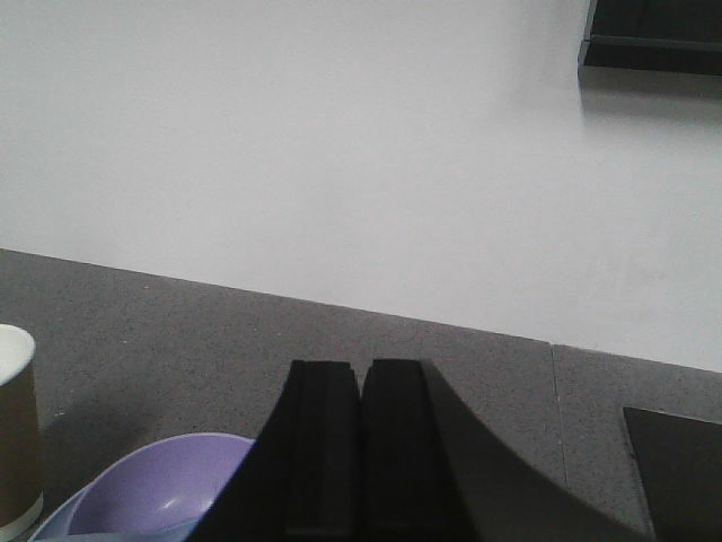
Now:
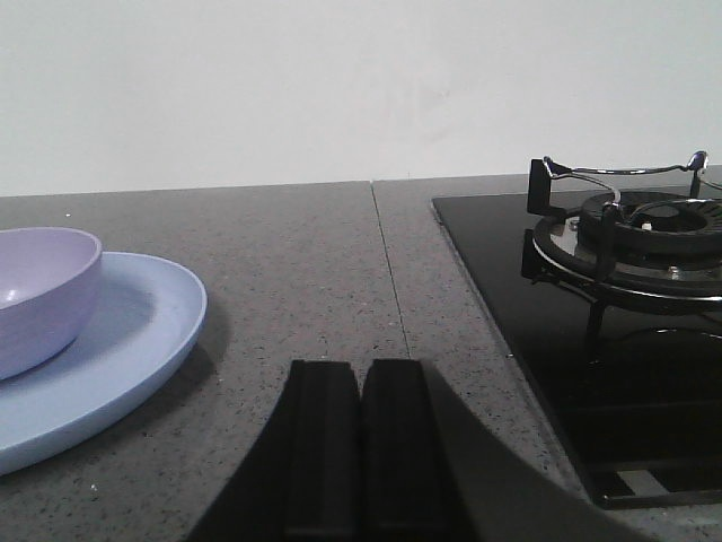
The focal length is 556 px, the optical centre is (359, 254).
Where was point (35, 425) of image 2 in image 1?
out of view
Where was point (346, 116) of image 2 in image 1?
[539, 277]
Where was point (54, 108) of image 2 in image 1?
[260, 220]
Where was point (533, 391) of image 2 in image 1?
out of view
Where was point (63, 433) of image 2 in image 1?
out of view
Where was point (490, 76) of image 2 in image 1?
[718, 269]
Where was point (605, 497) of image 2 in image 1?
out of view
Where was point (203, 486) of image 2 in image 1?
out of view
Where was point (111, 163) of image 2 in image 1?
[299, 274]
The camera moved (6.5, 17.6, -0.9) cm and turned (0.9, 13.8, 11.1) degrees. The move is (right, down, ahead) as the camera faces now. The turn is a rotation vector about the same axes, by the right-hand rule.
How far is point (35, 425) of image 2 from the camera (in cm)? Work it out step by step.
Match in image 1: out of view, so can't triangulate
Depth ≈ 27.1 cm
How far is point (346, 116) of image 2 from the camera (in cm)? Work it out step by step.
Match in image 1: (539, 277)
Lens distortion: small
Corrected for the turn = (539, 277) rotated by (-0.9, -13.8, -11.1) degrees = (402, 264)
Disparity in y = 264 - 116 = 148 px
Pixels from centre = 264 - 254 = 10 px
Depth = (focal length · move down - pixels from centre · move ahead) / disparity = (556 · 17.6 - 10 · (-0.9)) / 148 = (9785.6 - (-9)) / 148 = 9794.6 / 148 = 66.2 cm
